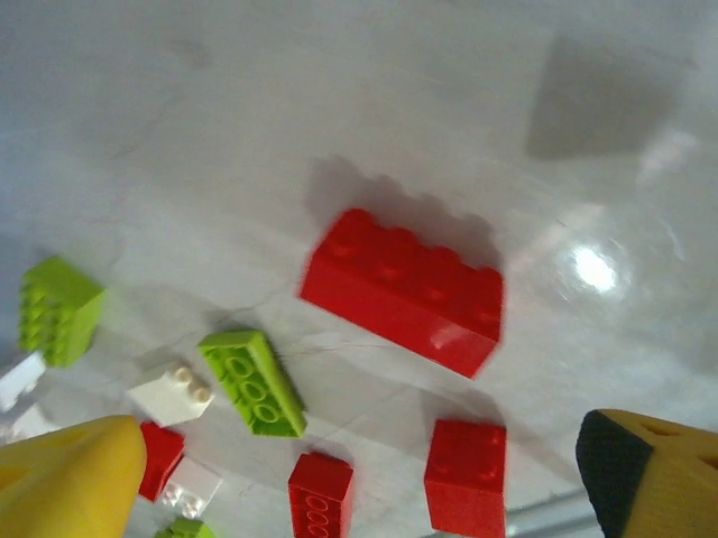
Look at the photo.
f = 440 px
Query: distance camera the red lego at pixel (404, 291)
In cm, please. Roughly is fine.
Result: Close to 13 centimeters.
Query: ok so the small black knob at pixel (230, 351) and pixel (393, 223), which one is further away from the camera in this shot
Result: I can't answer that: there isn't a small black knob in the photo.
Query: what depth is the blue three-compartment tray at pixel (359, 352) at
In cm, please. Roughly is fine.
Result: I don't see the blue three-compartment tray anywhere in the frame.
